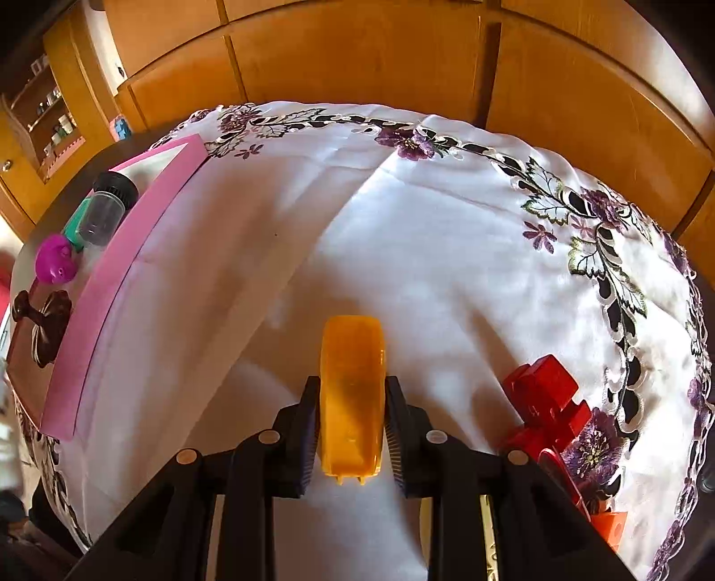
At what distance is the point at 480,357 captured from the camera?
12.3 centimetres

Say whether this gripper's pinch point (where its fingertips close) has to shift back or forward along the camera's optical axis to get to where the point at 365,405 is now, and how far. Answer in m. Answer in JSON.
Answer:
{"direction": "back", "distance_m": 0.034}

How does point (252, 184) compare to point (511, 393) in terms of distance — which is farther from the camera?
point (252, 184)

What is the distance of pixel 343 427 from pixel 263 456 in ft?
0.112

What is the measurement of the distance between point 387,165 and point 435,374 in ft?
0.523

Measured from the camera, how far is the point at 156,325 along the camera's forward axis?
137 mm

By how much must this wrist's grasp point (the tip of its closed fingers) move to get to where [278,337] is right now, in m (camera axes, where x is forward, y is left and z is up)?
(0.003, 0.037, 0.024)

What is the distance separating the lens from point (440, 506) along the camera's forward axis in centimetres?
5.1

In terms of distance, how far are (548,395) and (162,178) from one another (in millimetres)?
294

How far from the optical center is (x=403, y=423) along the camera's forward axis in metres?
0.085

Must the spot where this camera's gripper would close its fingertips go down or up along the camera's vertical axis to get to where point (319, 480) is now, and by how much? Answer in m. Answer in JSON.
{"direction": "down", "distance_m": 0.035}

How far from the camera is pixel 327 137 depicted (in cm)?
21.8

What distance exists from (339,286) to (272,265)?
1.66 inches

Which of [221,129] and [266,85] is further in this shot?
[266,85]

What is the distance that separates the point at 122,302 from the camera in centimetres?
14.7

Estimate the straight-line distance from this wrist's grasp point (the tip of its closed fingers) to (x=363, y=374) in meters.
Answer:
0.033

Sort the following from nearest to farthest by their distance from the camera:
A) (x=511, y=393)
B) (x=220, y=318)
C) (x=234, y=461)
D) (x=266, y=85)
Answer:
(x=234, y=461)
(x=511, y=393)
(x=220, y=318)
(x=266, y=85)

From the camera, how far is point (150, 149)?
29.6 centimetres

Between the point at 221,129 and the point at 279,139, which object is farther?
the point at 221,129

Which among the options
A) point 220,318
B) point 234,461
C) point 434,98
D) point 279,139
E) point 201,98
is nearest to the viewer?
point 234,461

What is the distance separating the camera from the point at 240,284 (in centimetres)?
14.7

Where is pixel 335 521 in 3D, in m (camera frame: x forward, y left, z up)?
(0.091, 0.007, -0.088)

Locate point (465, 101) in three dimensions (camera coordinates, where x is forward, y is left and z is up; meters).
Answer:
(0.248, -0.143, 0.265)

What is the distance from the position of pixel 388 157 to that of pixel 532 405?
0.199 metres

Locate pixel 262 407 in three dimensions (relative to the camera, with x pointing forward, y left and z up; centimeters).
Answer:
(11.6, 4.1, -4.4)

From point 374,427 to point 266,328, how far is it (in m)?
0.074

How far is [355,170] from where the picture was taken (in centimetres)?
19.0
